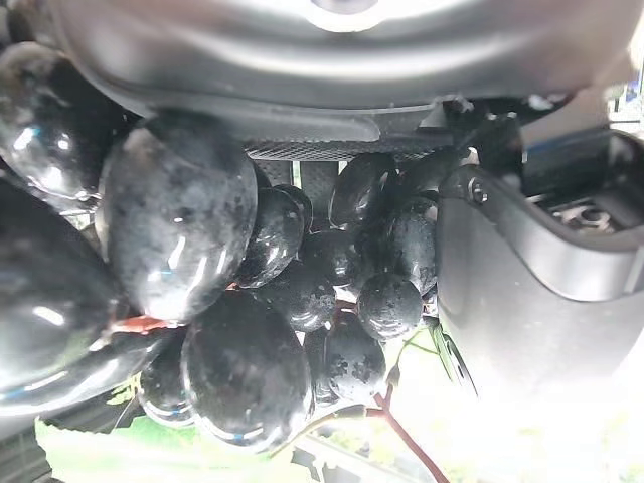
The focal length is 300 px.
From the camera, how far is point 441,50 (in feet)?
0.162

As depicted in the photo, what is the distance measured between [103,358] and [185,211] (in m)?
0.043

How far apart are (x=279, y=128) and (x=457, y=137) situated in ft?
0.135

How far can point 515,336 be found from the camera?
0.069 m

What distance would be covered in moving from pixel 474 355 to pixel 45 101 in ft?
0.376

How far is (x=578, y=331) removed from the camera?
6.0cm

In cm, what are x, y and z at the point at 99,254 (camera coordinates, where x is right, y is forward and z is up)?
(-5.2, 6.6, 0.0)

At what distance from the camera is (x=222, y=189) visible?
6.5 centimetres

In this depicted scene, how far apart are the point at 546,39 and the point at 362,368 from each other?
0.090 metres

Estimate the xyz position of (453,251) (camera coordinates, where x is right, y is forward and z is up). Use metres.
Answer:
(0.028, 0.074, 0.000)

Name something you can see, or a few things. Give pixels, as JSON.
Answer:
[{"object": "berries", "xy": [181, 236]}]

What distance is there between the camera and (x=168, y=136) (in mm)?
60

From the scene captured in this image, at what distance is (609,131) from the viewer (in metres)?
0.060

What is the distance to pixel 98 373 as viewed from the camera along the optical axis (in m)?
0.073

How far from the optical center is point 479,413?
87mm
